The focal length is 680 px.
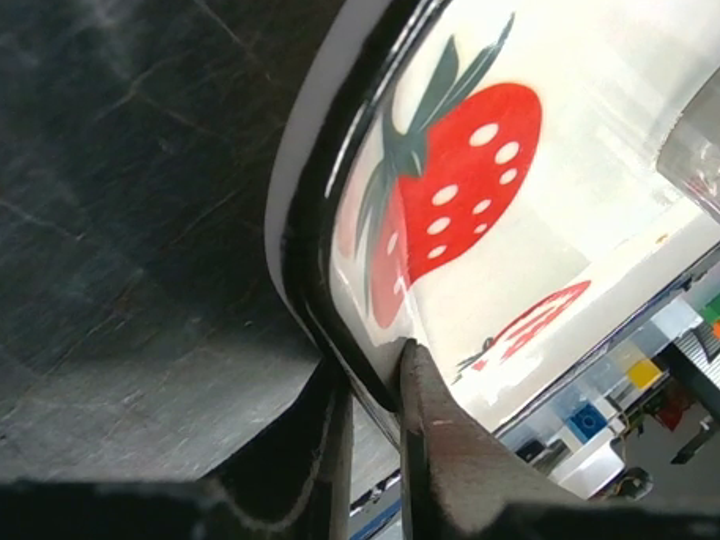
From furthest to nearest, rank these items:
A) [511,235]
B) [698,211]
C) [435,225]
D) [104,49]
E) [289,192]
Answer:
1. [698,211]
2. [511,235]
3. [435,225]
4. [289,192]
5. [104,49]

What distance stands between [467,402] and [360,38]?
0.674ft

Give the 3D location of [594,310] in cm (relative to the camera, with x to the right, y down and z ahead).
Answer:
(9.9, 1.7, 28.4)

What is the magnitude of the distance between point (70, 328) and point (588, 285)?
201 millimetres

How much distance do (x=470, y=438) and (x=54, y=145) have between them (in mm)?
63

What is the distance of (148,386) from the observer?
10.8 centimetres

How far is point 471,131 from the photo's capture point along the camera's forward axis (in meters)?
0.10

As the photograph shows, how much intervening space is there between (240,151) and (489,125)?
4.3 cm

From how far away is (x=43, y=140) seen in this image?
62 mm

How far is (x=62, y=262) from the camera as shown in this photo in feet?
0.24

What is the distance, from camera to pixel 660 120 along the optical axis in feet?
0.52

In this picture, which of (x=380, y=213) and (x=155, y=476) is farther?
(x=155, y=476)

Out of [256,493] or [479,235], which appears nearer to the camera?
[256,493]

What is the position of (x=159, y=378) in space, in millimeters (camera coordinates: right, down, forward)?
(-31, 17, 108)

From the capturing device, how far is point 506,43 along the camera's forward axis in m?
0.09

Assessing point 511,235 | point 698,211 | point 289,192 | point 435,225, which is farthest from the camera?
point 698,211

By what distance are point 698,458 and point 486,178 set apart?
15.637 ft

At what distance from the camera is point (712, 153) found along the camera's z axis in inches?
6.35

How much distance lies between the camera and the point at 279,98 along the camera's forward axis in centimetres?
7.6

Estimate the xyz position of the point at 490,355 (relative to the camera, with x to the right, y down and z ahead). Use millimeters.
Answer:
(44, 29, 229)

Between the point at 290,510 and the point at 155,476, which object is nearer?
the point at 290,510

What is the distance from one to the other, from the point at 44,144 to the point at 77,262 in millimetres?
18

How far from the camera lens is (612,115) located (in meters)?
0.14
